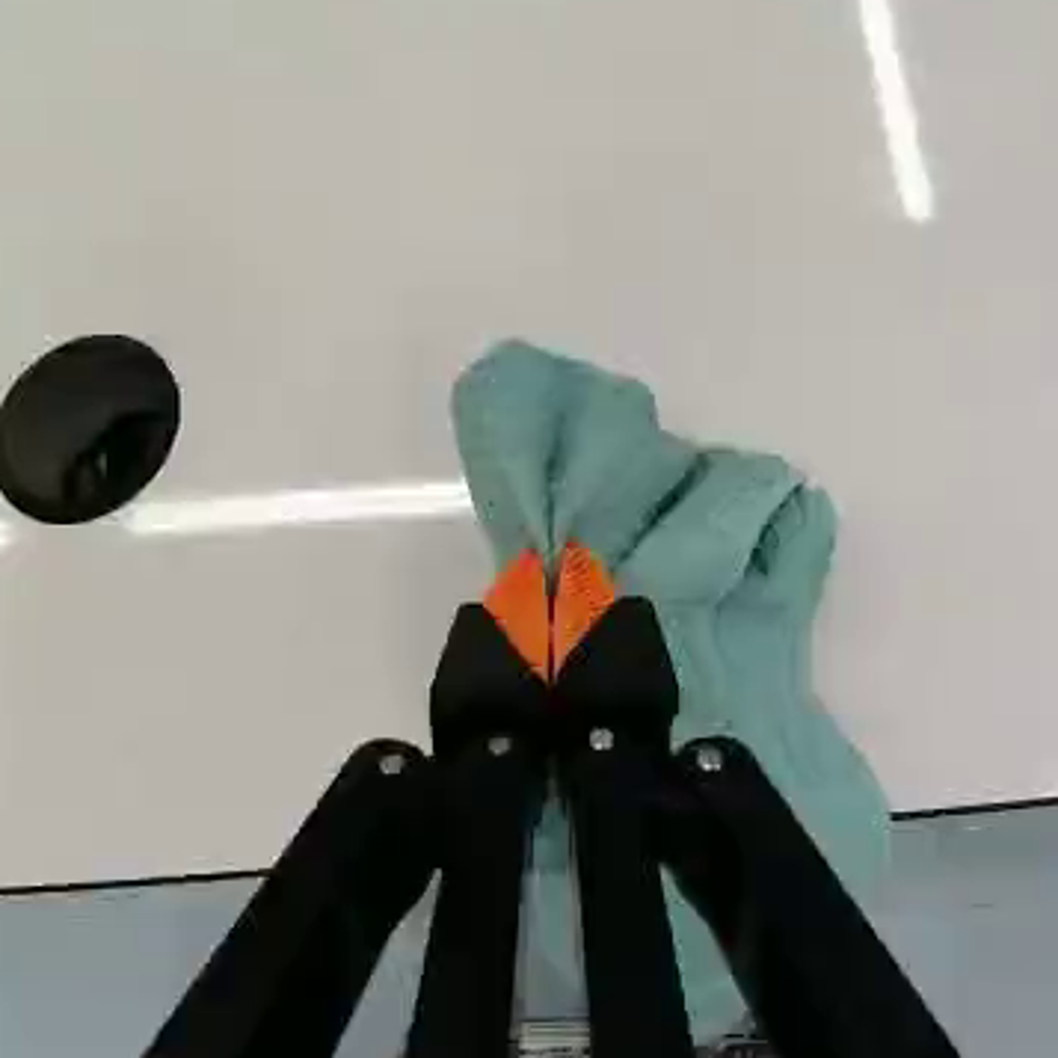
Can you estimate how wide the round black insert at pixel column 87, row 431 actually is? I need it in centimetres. 8.3 cm
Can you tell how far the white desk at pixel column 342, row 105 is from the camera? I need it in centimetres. 34.0 cm
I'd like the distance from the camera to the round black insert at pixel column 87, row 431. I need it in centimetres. 29.3 cm
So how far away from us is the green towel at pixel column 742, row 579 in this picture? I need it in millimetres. 233 mm
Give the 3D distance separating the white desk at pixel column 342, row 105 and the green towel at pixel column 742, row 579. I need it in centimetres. 28.7 cm
